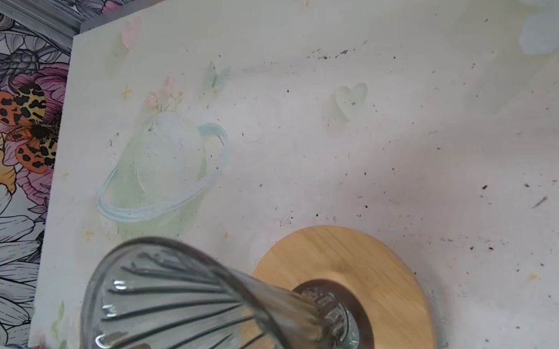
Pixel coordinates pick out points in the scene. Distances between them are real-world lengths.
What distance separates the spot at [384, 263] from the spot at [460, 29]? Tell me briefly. About 215 mm.
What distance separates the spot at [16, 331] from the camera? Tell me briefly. I'd say 633 mm.
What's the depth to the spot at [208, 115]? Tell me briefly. Approximately 423 mm.
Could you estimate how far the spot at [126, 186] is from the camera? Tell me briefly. Depth: 500 mm.
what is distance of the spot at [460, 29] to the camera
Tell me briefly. The spot at [460, 29] sits about 256 mm away.
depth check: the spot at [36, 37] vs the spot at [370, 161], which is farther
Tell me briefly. Farther: the spot at [36, 37]
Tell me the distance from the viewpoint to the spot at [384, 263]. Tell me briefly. 147 mm.
